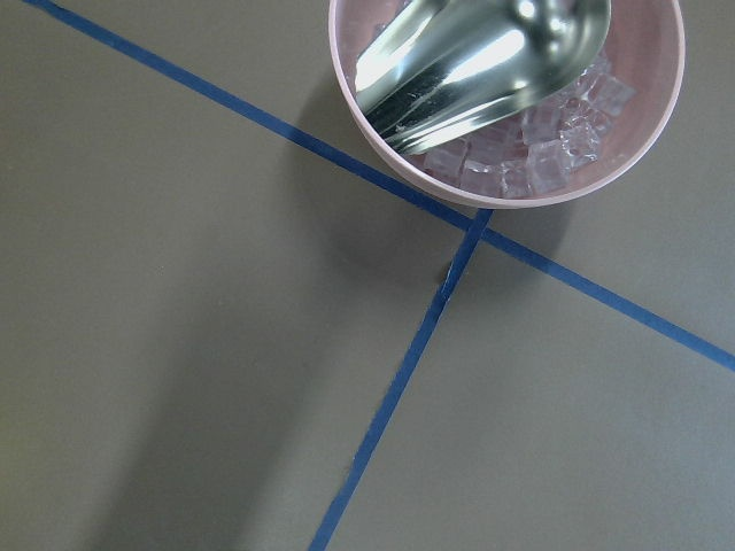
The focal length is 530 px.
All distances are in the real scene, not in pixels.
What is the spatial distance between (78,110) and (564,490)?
1.376 ft

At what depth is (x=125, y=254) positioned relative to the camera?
0.355 meters

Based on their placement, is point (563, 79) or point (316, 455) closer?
point (563, 79)

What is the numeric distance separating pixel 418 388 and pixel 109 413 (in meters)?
0.202

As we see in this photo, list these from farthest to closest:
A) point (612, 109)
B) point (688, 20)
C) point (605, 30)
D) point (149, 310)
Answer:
point (688, 20) > point (149, 310) > point (612, 109) > point (605, 30)

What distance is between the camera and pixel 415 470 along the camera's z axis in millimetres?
352

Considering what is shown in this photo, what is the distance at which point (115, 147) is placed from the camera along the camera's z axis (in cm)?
36.3

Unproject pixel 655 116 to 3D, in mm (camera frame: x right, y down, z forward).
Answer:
(160, -88, 296)

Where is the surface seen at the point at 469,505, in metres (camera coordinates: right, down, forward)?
(0.066, 0.154, 0.351)

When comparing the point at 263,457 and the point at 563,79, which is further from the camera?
the point at 263,457

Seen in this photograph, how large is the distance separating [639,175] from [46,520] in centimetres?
46.2

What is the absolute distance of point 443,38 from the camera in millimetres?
305

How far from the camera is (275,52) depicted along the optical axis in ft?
1.239

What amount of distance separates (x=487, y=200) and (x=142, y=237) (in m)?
0.229

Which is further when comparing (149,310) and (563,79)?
(149,310)

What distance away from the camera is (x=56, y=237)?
13.93 inches

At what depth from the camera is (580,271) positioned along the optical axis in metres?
0.374

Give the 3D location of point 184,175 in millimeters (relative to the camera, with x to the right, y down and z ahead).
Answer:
(-126, -68, 364)

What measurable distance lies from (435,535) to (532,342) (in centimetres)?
14.3

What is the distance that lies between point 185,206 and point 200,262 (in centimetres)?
4.0

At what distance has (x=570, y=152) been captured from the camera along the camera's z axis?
12.92 inches

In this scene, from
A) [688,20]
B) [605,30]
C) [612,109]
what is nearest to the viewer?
[605,30]

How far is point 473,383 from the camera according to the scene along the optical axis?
360 mm
